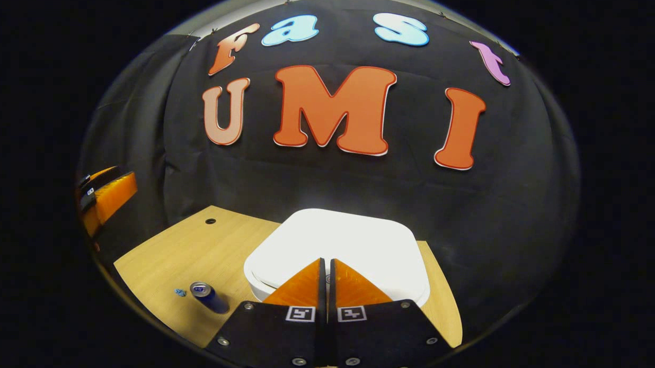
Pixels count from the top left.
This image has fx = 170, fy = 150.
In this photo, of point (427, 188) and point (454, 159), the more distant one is point (427, 188).
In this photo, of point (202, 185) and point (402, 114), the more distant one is point (202, 185).
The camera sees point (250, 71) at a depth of 0.445 m.
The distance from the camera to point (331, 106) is 0.455 m.
